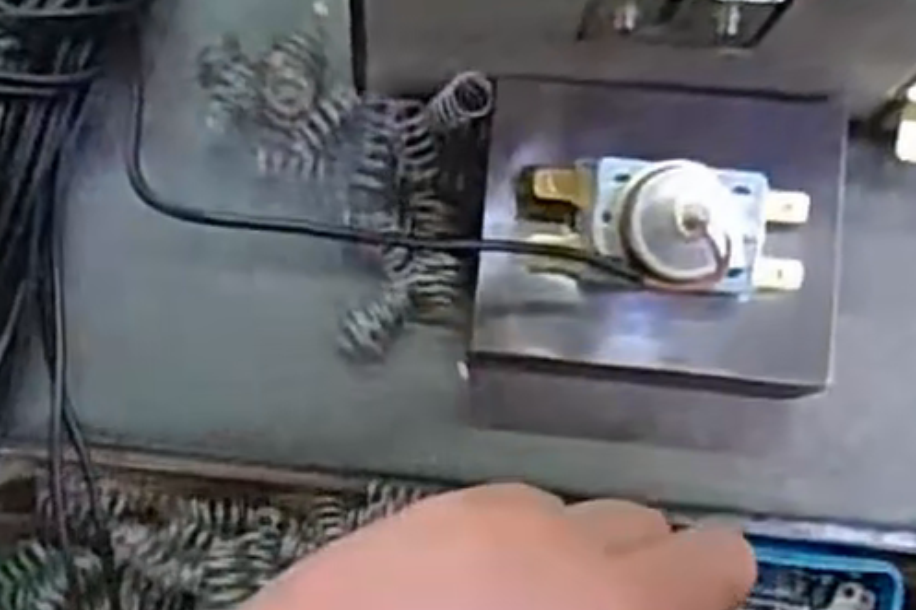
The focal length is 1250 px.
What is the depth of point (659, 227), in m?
0.285
